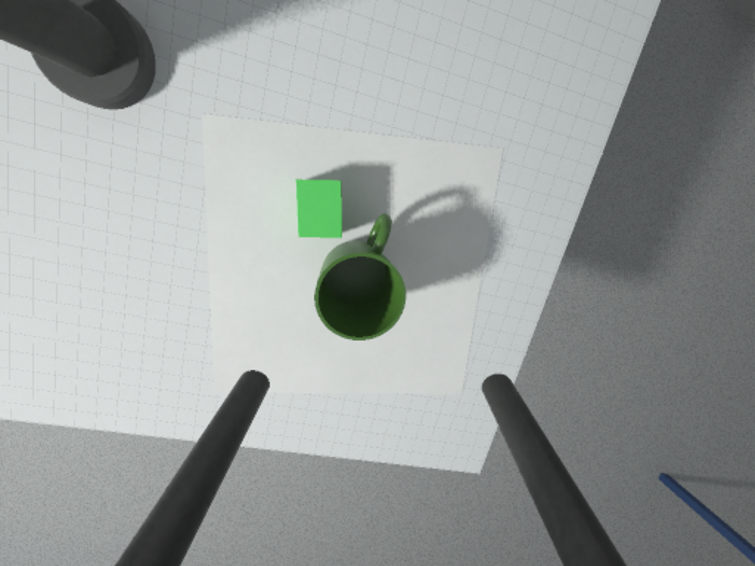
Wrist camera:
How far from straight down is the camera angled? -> 16°.
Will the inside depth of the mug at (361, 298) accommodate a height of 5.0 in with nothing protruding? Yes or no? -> No.
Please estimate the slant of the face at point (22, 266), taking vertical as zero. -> 90°.
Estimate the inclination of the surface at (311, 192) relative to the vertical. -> 90°.
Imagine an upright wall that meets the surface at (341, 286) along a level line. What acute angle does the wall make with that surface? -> 90°.
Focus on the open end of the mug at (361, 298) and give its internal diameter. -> 2.9 in.
